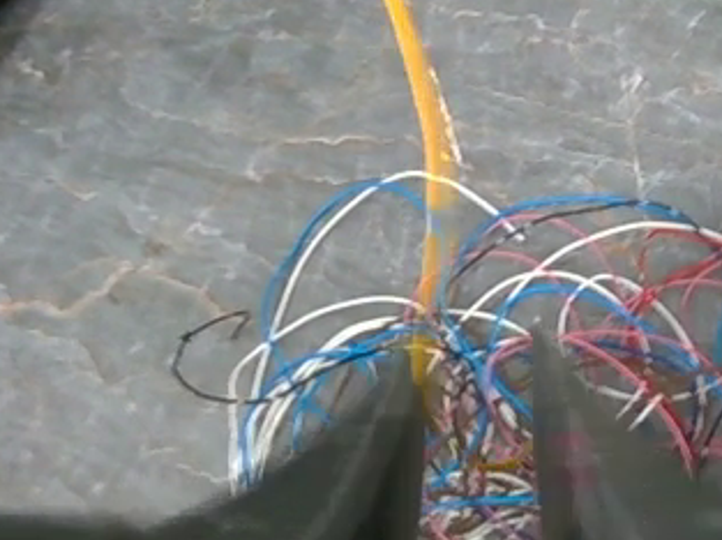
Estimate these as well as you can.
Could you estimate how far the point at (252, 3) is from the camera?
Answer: around 19.4 inches
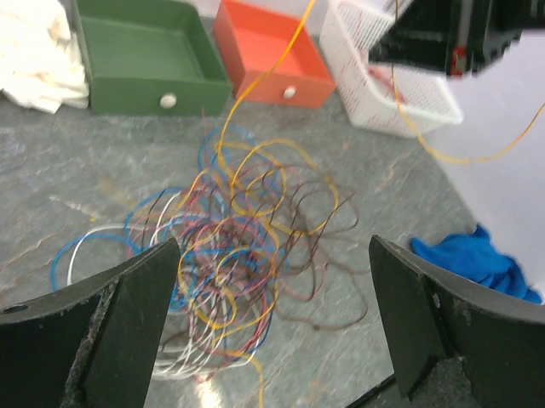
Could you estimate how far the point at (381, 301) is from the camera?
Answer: around 5.2 inches
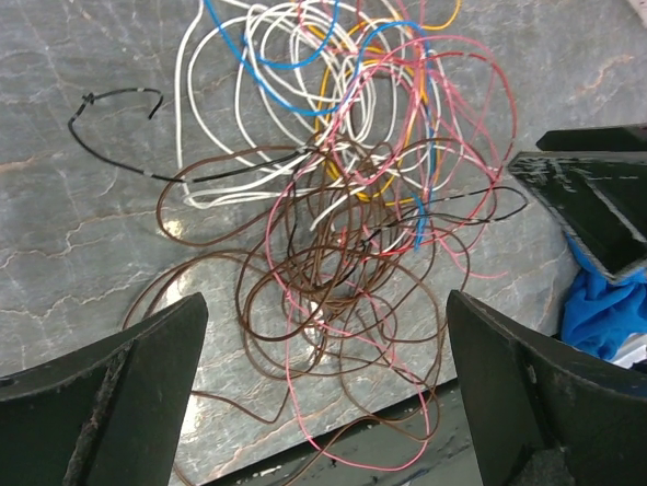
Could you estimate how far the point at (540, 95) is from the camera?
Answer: around 16.8 inches
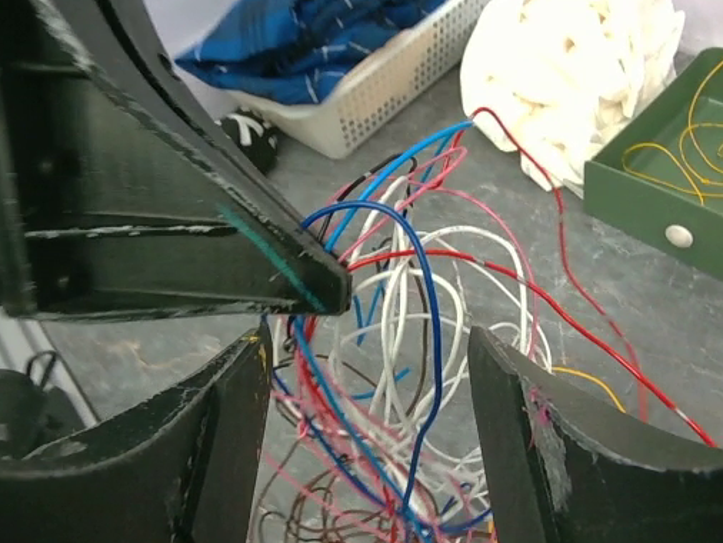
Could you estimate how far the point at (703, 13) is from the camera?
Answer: around 23.4 inches
